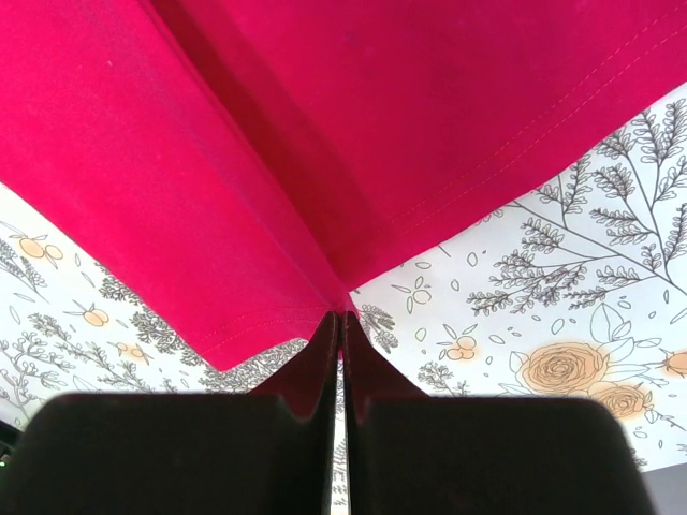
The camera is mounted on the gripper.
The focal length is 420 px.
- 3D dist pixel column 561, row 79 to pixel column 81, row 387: 307 millimetres
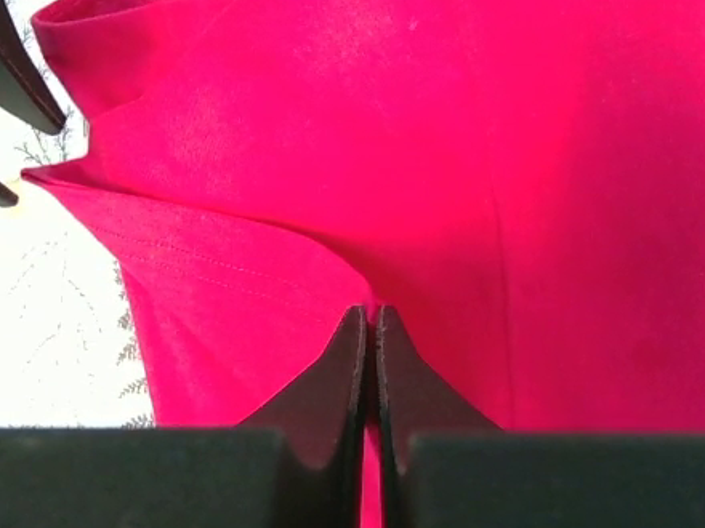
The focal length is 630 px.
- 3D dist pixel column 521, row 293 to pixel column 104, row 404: 175 millimetres
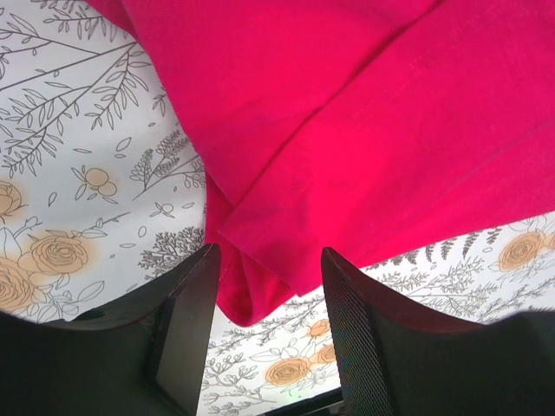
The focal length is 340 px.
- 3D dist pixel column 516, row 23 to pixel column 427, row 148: 64 millimetres
